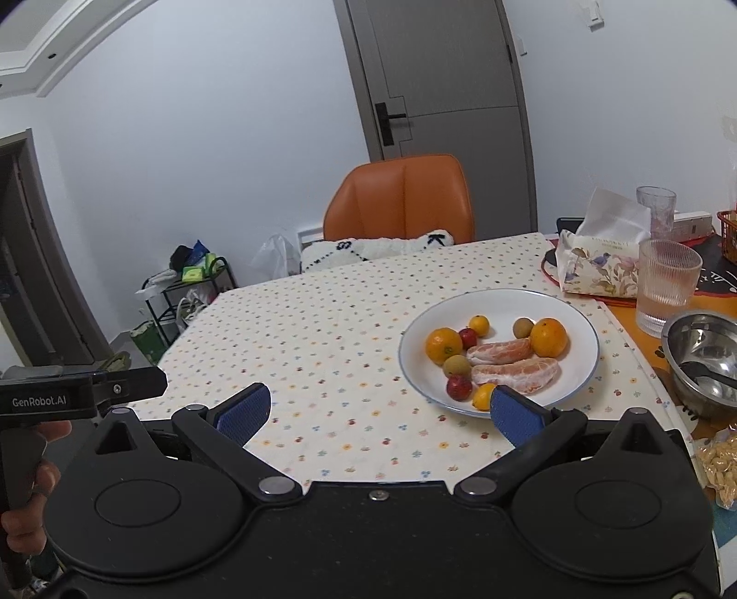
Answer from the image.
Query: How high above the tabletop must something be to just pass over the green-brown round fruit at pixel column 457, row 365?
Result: 3 centimeters.
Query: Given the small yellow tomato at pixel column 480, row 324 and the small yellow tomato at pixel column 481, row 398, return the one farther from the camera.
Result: The small yellow tomato at pixel column 480, row 324.
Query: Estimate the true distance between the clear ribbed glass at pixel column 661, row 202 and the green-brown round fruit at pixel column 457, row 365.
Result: 43 centimeters.
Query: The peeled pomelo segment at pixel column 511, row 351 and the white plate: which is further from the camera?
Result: The white plate.
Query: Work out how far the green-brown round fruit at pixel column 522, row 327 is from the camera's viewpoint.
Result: 36 centimeters.
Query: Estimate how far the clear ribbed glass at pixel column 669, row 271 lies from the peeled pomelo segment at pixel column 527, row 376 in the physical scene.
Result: 21 centimeters.
